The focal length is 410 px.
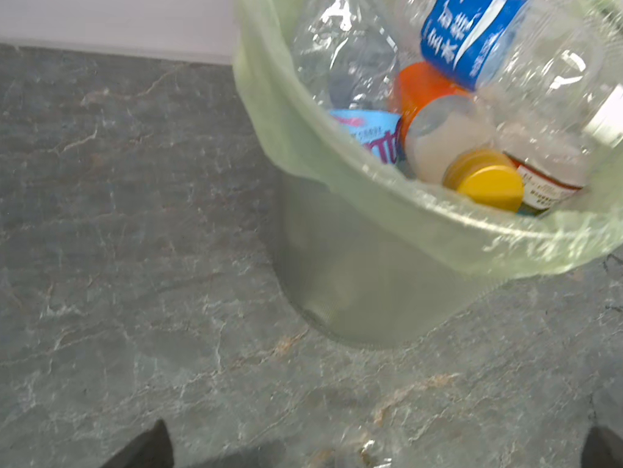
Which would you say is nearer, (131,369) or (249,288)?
(131,369)

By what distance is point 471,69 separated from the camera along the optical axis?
0.245 meters

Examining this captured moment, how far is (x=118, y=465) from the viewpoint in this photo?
0.087 m

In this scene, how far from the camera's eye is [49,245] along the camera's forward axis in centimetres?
44.5

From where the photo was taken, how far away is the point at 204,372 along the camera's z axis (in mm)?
405

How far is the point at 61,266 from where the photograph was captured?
0.436 metres

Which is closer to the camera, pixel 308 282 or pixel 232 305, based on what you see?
pixel 308 282

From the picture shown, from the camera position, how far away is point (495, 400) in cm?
41.8

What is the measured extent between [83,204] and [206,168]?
12.7 centimetres

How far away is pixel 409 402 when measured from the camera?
1.343 ft

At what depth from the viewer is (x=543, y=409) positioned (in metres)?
0.419

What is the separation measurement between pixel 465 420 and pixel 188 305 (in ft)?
0.978

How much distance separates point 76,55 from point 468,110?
519 mm

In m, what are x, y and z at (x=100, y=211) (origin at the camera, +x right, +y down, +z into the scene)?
(-0.216, -0.023, 0.467)

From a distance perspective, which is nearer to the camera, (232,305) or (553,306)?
(232,305)

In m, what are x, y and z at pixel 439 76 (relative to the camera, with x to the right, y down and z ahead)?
(0.090, -0.103, 0.274)

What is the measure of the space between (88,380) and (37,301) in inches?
3.47

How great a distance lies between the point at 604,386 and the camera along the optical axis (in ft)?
1.432

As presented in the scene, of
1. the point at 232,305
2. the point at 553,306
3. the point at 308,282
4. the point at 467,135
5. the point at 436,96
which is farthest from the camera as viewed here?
the point at 553,306

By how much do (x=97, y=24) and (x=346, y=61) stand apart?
1.426 ft

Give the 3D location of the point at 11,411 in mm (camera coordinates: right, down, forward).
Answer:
(-241, 135, 379)

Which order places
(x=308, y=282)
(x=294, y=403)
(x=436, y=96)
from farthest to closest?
(x=294, y=403) → (x=308, y=282) → (x=436, y=96)

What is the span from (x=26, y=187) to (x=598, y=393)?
0.652m
